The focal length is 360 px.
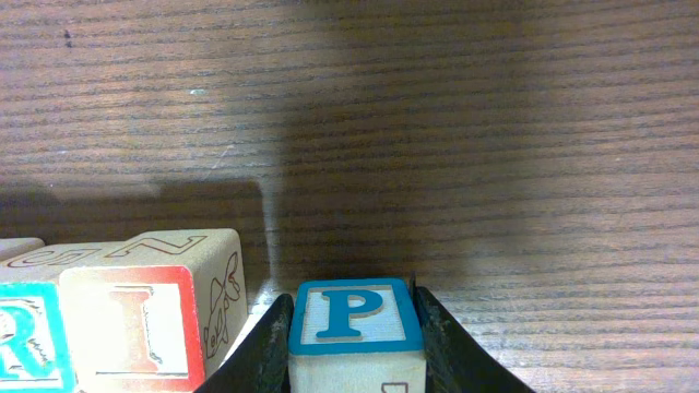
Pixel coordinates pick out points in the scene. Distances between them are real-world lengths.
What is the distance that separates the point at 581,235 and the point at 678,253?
0.091ft

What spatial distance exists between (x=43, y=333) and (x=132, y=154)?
50 mm

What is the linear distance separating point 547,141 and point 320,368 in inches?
3.24

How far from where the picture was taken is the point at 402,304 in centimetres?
8.4

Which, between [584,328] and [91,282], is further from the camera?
[584,328]

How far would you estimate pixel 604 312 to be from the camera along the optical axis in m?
0.103

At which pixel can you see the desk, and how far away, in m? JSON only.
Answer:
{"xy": [437, 131], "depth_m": 0.098}

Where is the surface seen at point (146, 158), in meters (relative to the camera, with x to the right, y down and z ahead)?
(-0.058, -0.011, 0.103)

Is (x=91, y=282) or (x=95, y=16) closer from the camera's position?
(x=91, y=282)

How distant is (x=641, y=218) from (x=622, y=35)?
50 millimetres

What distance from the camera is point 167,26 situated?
0.097 metres

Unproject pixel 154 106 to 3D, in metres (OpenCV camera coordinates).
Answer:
(-0.055, -0.025, 0.101)

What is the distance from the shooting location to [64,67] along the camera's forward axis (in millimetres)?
101

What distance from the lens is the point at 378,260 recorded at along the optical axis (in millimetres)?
104

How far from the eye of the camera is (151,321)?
0.077 meters

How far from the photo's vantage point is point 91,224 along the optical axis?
107mm

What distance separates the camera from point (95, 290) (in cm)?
7.7
